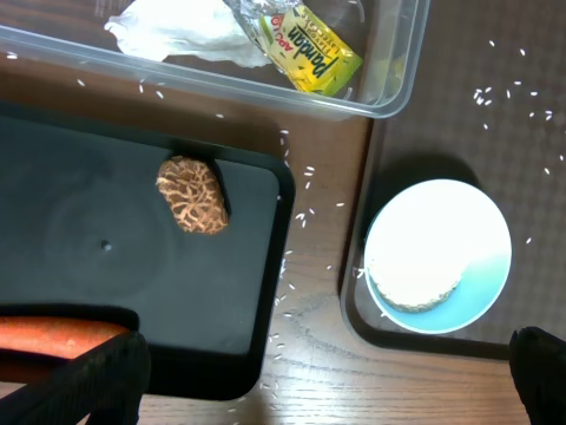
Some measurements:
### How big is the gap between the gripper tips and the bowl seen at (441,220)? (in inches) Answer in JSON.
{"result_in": 9.7}

